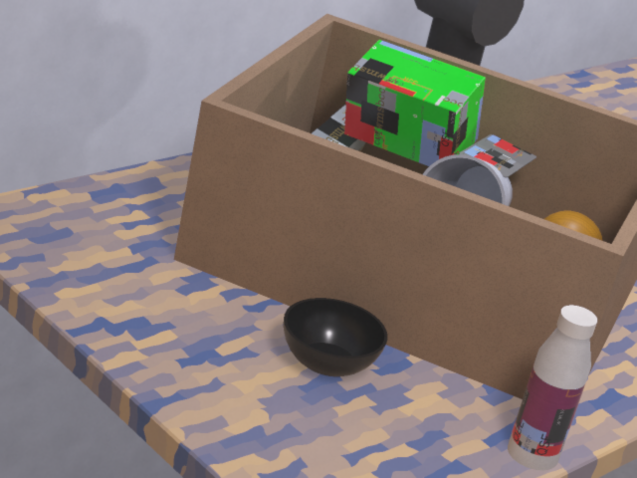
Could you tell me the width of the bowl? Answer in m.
Close to 0.1 metres.
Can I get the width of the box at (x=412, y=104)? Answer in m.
Approximately 0.1 metres.
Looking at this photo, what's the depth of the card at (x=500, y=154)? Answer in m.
About 1.5 metres.
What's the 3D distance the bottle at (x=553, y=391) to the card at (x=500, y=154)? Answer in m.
Somewhere around 0.3 metres.
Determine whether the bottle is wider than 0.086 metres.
Nope
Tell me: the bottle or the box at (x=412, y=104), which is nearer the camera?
Pretty sure it's the bottle.
